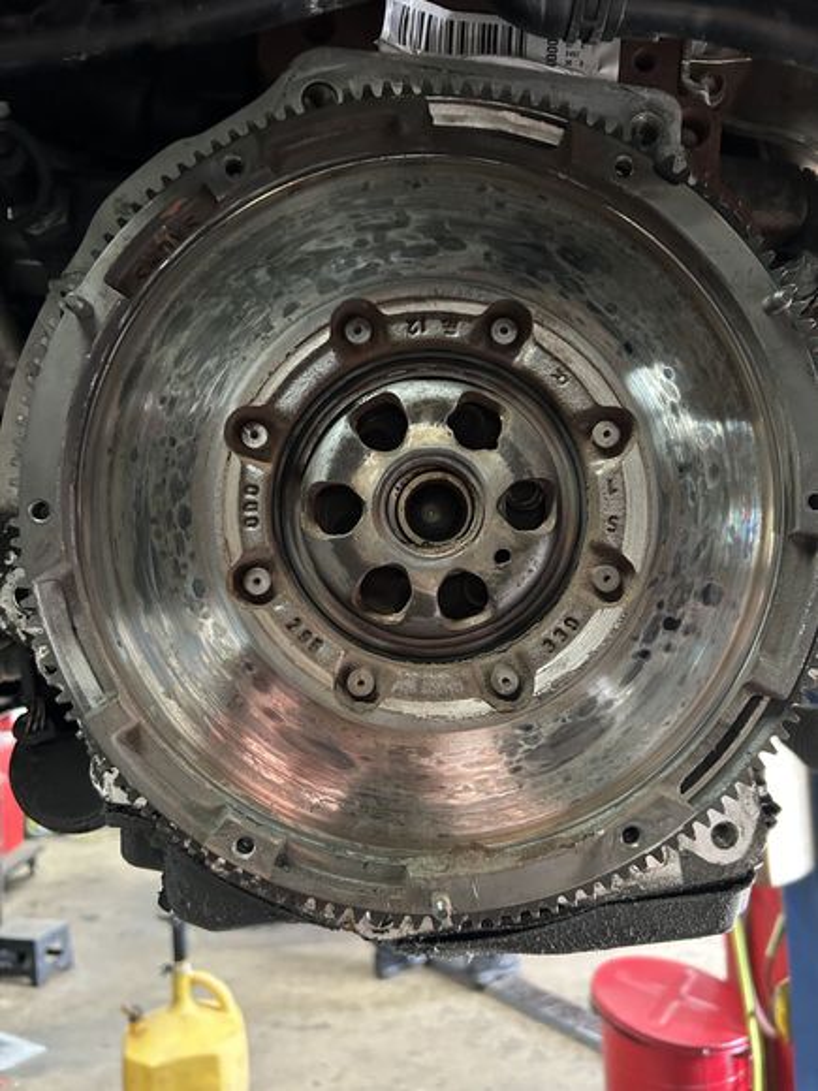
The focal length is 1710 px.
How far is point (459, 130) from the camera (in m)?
0.597
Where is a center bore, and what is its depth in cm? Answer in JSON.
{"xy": [431, 506], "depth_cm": 66.2}
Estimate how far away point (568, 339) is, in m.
0.646
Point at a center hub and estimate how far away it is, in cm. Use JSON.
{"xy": [435, 508], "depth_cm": 66.1}
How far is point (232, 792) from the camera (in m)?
0.605
